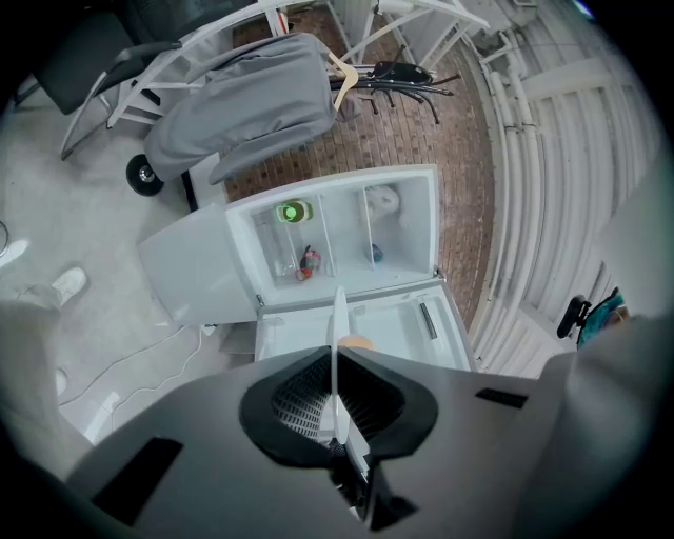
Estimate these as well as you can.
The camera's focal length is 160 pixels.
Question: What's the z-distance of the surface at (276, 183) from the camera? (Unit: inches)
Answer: 38.1 inches

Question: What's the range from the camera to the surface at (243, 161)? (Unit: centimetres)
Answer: 52.9 centimetres

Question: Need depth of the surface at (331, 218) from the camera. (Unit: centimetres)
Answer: 95.7 centimetres

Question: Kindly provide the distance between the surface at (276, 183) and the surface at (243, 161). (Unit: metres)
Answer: 0.460 metres

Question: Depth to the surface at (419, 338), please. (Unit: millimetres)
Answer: 473 millimetres

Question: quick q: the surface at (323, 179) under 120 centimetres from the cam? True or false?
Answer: true

